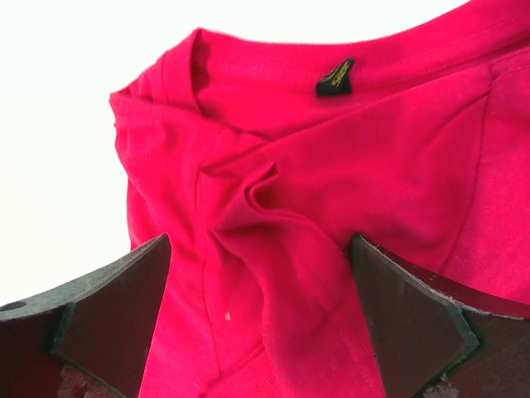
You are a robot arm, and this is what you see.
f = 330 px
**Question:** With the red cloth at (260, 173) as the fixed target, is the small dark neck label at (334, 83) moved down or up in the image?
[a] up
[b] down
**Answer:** [b]

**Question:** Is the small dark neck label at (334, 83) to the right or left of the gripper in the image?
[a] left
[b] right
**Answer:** [b]

